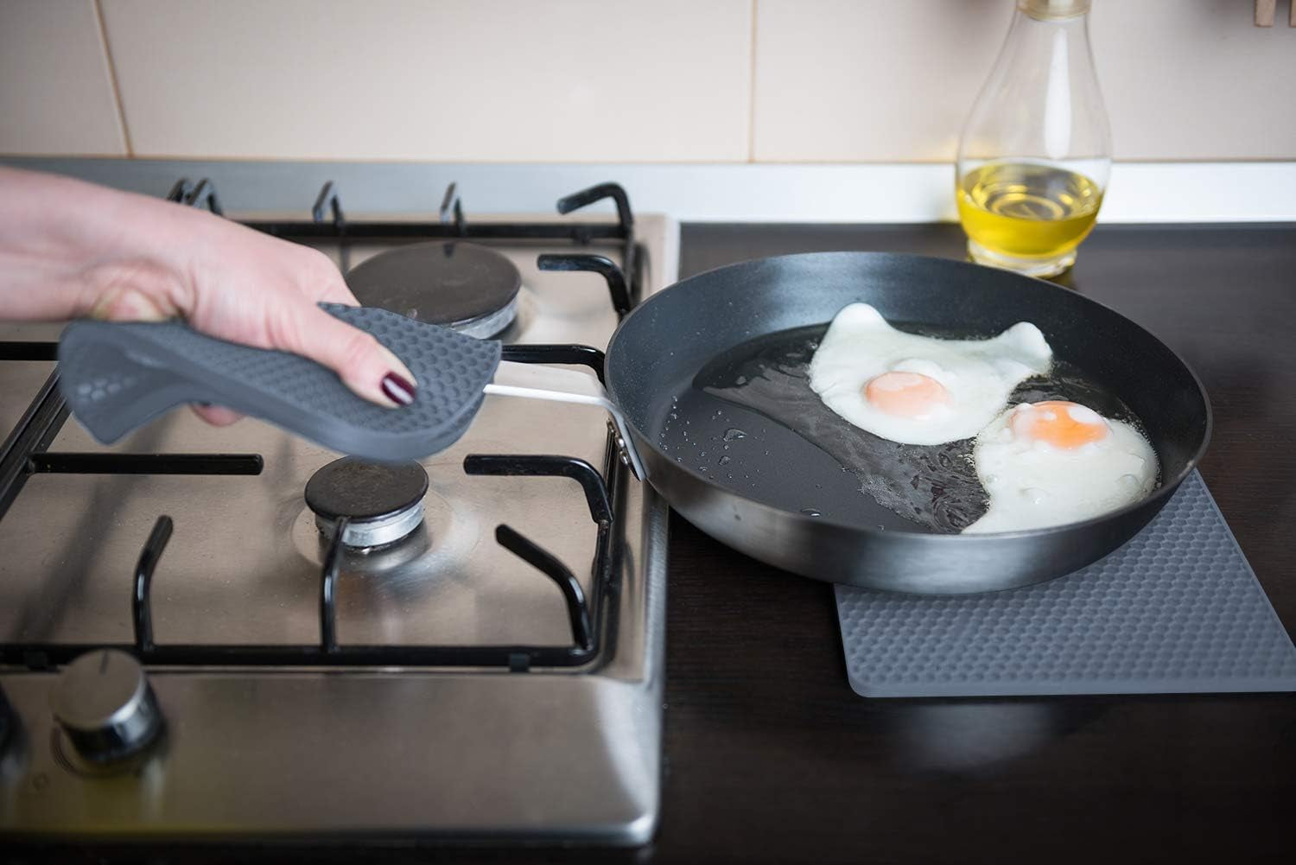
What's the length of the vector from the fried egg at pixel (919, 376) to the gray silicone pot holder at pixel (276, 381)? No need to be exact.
314 mm
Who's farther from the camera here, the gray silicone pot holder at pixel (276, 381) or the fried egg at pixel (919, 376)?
the fried egg
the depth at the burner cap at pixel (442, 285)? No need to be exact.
873 mm
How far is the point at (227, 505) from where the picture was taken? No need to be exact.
749 mm
